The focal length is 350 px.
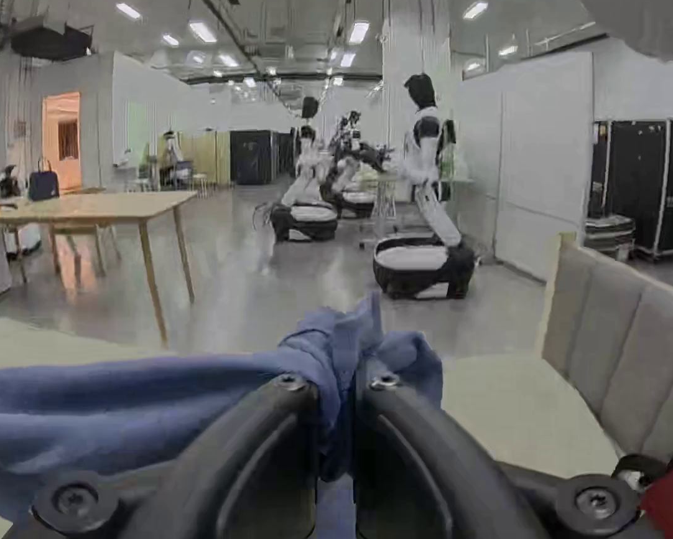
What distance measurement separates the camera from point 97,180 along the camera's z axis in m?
5.769

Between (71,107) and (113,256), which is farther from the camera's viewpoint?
(71,107)

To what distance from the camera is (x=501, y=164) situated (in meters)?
2.781

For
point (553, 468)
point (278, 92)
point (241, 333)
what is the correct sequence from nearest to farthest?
point (553, 468), point (241, 333), point (278, 92)

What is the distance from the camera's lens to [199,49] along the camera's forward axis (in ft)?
21.445

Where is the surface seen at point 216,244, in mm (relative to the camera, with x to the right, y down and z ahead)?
(-1313, -244, 3714)

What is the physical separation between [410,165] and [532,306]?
1.271 m

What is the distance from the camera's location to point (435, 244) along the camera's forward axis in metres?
2.433

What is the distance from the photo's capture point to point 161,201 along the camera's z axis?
190.2 cm

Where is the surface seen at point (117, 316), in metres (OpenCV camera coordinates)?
(-1.432, 0.357, 2.054)

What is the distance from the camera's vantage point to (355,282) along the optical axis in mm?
2741

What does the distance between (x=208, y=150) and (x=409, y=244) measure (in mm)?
5992

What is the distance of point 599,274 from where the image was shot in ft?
2.250

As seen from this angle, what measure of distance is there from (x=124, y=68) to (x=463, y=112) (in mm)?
6388

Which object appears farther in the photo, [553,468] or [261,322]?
[261,322]

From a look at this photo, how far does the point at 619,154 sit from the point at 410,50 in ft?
11.671

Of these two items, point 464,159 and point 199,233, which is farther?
point 199,233

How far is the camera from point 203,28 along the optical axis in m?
5.629

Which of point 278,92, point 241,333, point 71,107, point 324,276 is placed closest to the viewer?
point 241,333

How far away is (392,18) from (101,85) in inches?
218.83

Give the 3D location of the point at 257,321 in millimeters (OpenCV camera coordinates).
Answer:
(-482, 326, 2132)

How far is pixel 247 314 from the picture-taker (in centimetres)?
222.0

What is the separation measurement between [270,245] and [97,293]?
6.041 ft
